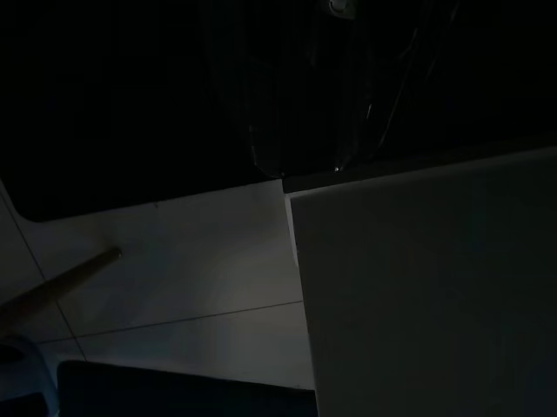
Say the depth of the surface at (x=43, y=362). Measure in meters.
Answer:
Close to 0.78 meters.
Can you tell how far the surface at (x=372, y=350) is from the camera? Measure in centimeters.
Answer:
Around 24 centimeters.
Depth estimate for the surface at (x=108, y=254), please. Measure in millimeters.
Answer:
Maybe 679 millimeters.
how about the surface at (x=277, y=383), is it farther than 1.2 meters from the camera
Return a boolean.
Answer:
false
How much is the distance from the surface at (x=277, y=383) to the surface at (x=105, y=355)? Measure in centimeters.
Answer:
It comes to 41 centimeters.
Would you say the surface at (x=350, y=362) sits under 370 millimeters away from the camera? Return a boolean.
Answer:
true
